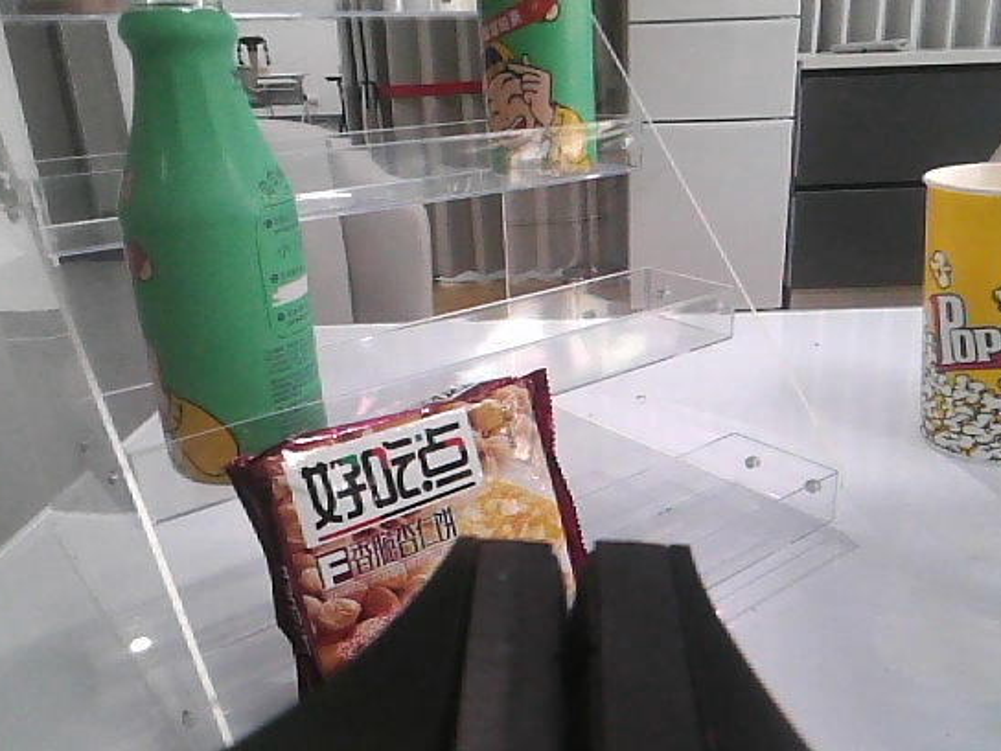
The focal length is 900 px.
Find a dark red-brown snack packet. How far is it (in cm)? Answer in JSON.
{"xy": [357, 507], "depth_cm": 34.9}
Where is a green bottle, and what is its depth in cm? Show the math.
Position in the image: (207, 207)
Endpoints: (126, 253), (296, 223)
Size in the image = √((296 - 126)² + (253 - 223)²) = 173 px
Physical size ≈ 6.3 cm
Depth = focal length · physical size / size in the image = 900 · 6.3 / 173 = 32.8 cm
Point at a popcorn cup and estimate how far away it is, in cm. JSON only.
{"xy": [987, 387], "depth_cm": 56.8}
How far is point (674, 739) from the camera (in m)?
0.08
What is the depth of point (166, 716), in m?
0.39
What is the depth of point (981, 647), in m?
0.41
